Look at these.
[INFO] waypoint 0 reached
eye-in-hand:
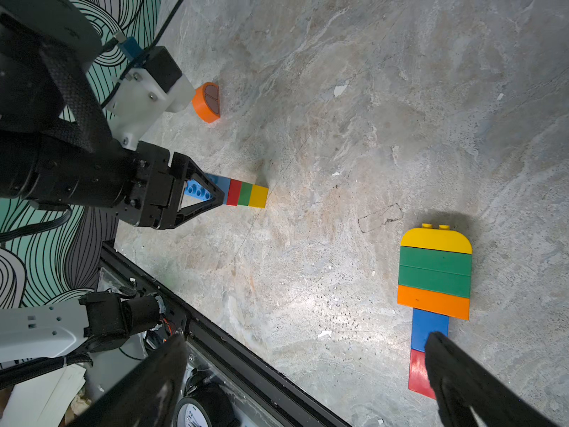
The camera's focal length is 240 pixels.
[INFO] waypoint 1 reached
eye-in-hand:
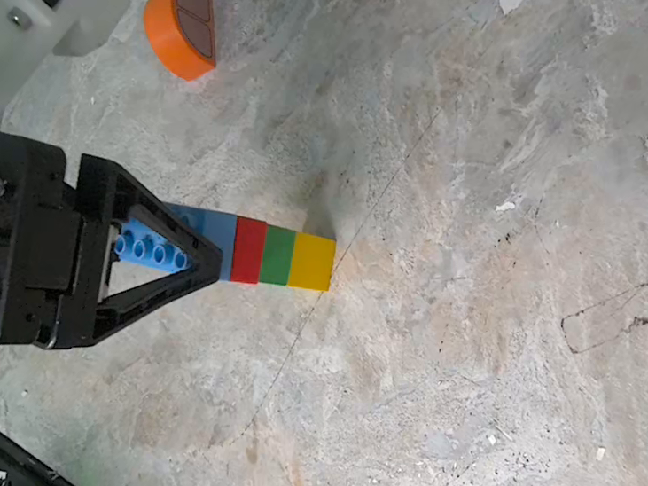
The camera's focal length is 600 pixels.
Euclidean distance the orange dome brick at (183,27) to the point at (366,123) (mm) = 170
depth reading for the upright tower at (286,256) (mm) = 362
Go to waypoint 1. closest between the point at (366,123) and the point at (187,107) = point at (366,123)
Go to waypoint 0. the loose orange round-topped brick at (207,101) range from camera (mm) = 452
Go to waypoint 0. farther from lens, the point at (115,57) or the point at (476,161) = point at (115,57)
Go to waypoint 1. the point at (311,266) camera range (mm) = 383
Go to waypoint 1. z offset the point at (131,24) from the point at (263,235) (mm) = 234
